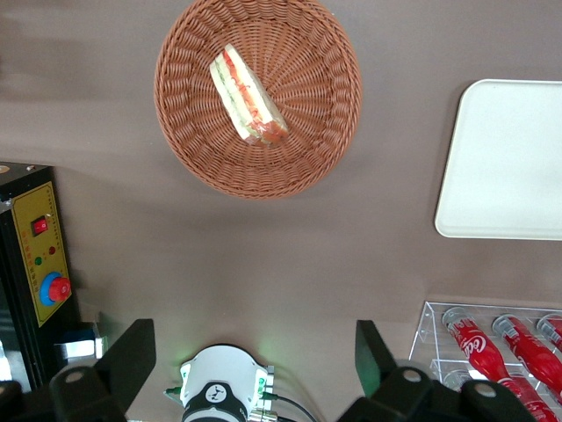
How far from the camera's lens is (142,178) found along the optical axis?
1.913ft

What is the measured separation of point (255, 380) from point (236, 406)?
8.9 centimetres

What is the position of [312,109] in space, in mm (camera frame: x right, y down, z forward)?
(44, -163, 523)

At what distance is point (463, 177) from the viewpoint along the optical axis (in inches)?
22.62

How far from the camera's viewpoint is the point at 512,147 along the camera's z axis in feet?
1.821

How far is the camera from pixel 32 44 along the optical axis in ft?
1.656

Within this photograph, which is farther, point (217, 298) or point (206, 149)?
point (217, 298)

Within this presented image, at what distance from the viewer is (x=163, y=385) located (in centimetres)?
77.2

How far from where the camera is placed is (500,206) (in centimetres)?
59.5

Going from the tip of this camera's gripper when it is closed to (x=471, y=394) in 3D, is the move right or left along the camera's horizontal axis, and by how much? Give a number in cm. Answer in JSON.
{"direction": "right", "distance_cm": 6.5}

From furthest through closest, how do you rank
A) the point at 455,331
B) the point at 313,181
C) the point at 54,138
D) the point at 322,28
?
the point at 455,331 → the point at 54,138 → the point at 313,181 → the point at 322,28

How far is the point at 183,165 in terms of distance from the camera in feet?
1.883

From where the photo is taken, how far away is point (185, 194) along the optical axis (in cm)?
59.4

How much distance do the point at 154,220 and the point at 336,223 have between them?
32.7cm

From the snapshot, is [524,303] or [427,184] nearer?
[427,184]

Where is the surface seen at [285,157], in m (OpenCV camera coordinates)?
(0.004, -0.093, 0.551)

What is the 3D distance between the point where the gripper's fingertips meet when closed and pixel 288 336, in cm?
58.5

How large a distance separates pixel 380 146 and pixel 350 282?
26.5cm

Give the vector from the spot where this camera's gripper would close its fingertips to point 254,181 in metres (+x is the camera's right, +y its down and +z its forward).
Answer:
(-0.035, -0.107, 0.383)

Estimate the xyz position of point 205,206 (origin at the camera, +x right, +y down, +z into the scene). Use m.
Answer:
(-0.137, -0.017, 0.602)

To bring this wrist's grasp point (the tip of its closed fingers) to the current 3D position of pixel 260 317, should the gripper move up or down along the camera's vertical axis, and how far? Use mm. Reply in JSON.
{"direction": "down", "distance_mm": 156}

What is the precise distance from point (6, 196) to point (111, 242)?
0.606ft

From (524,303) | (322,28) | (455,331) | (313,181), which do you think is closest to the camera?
(322,28)

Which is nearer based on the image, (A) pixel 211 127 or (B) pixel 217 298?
(A) pixel 211 127

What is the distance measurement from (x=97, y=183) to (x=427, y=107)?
1.845 feet

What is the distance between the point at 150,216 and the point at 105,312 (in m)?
0.247

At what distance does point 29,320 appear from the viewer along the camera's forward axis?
21.24 inches
